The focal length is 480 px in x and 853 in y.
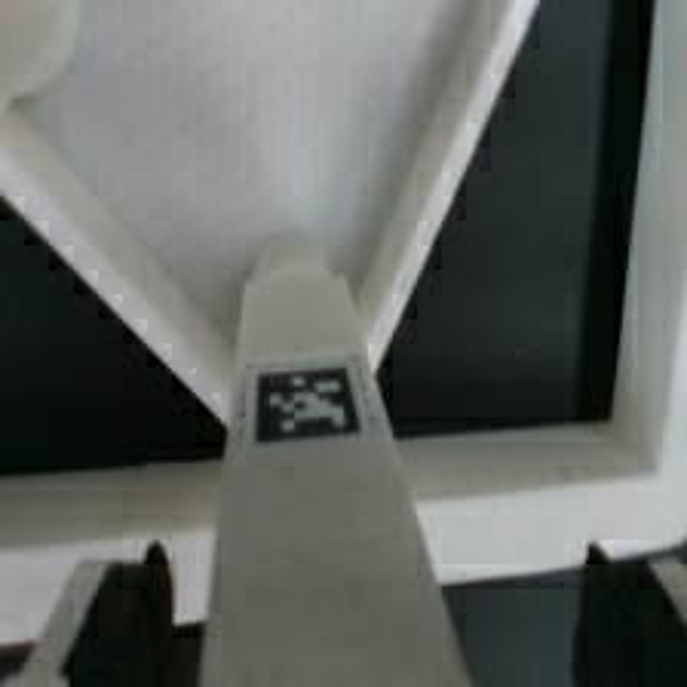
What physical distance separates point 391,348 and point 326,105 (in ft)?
0.199

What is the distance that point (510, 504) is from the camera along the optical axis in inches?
7.47

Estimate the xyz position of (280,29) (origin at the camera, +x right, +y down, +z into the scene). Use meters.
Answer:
(-0.023, -0.060, 0.168)

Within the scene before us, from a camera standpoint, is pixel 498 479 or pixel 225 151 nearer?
pixel 225 151

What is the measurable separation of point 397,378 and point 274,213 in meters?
0.064

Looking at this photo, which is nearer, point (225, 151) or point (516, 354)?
point (225, 151)

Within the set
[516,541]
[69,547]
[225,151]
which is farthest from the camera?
[516,541]

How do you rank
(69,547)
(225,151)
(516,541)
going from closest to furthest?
(69,547) → (225,151) → (516,541)

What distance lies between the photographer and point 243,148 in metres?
0.173

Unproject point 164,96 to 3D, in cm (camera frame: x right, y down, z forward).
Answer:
(-6.3, -4.6, 16.6)

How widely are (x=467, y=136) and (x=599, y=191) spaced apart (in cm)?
6.9

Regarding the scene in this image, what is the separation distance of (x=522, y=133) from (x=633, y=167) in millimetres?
51

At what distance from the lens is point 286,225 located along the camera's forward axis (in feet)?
0.592

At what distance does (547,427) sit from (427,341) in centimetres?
6.3

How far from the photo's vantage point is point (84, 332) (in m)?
0.177

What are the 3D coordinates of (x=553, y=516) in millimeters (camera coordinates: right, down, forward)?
(79, 39, 186)

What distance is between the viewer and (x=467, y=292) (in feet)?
0.661

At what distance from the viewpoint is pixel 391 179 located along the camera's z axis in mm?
184

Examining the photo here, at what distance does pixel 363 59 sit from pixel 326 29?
14 millimetres

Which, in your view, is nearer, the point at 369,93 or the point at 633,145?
the point at 369,93

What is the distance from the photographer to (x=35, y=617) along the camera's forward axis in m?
0.142

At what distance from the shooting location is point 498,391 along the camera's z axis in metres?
0.212

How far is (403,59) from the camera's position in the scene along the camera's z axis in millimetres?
177
